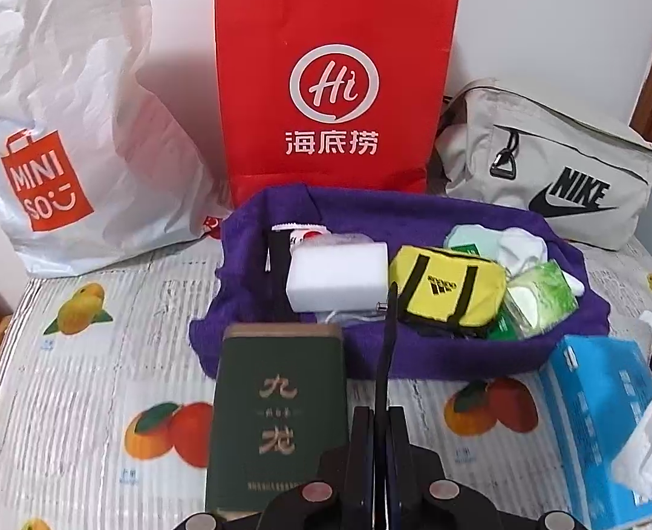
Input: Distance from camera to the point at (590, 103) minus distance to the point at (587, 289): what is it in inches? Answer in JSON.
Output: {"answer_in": 7.0}
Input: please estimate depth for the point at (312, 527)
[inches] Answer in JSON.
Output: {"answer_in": 2.5}
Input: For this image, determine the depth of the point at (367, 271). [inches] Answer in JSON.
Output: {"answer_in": 11.3}
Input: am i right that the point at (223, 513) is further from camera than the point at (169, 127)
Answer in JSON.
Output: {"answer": false}
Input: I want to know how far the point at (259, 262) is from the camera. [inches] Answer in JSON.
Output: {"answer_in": 13.3}
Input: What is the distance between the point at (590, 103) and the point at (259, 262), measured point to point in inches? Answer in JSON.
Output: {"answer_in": 23.7}
